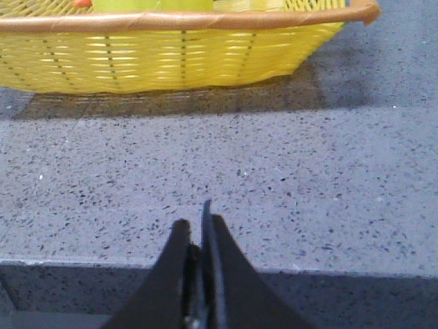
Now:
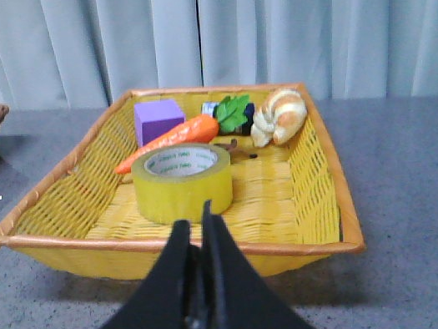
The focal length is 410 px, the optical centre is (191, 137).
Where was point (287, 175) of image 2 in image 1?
[280, 5]
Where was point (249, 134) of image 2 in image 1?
out of view
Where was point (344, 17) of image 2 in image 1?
out of view
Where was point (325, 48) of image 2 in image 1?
out of view
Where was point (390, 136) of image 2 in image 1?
out of view
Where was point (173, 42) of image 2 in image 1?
out of view
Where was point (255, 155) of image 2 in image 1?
out of view
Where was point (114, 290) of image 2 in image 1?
[68, 109]
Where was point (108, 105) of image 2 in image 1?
out of view
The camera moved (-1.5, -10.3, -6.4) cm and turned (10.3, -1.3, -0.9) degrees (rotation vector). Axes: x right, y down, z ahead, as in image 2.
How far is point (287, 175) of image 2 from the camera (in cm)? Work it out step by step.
In image 1: (280, 5)
Lens distortion: small
Corrected for the turn = (280, 5) rotated by (-10.3, 1.3, 0.9) degrees = (288, 84)
Parallax in y = 84 − 175 = -91 px
Pixels from centre = 84 − 137 = -53 px
Depth = (focal length × move down − pixels from centre × move ahead) / parallax = (410 × (-10.3) − (-53) × (-6.4)) / (-91) = (-4223 − 339.2) / (-91) = -4562.2 / (-91) = 50.1 cm
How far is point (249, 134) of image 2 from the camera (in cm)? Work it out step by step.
In image 1: out of view, so can't triangulate
Estimated depth ≈ 60.9 cm
